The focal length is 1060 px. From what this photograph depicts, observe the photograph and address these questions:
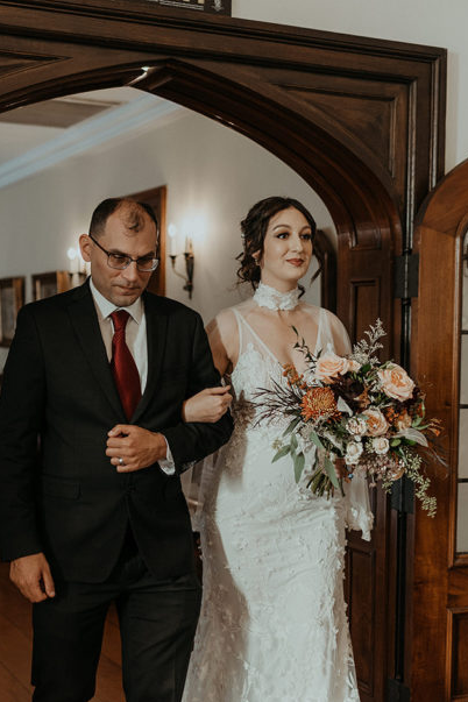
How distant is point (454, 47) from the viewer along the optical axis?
13.1ft

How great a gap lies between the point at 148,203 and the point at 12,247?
3.76m

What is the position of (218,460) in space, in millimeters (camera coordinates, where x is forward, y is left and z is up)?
(3430, 51, -356)

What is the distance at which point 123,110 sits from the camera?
7.80m

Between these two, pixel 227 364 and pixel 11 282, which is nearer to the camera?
pixel 227 364

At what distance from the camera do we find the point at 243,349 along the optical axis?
341 cm

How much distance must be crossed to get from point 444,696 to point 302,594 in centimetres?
93

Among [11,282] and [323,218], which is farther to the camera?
[11,282]

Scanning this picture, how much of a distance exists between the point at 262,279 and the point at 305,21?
3.09ft

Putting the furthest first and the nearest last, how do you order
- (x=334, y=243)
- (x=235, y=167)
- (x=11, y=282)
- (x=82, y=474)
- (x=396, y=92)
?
(x=11, y=282), (x=235, y=167), (x=334, y=243), (x=396, y=92), (x=82, y=474)

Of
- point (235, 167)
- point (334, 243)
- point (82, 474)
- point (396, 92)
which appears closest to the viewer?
point (82, 474)

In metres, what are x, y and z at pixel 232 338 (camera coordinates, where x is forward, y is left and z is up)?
(3.44, 0.01, 0.04)

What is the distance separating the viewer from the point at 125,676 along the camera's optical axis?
10.4 ft

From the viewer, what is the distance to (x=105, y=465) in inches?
117

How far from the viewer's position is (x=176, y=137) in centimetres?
731

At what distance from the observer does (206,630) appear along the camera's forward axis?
138 inches

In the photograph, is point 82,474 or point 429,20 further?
point 429,20

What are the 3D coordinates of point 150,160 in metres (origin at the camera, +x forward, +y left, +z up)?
(7.70, 0.61, 1.39)

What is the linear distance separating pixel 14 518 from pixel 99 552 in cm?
26

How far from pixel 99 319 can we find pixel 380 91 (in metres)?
1.46

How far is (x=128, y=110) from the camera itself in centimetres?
775

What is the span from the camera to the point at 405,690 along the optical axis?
3.82 meters

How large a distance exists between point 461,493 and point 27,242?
7.32 meters
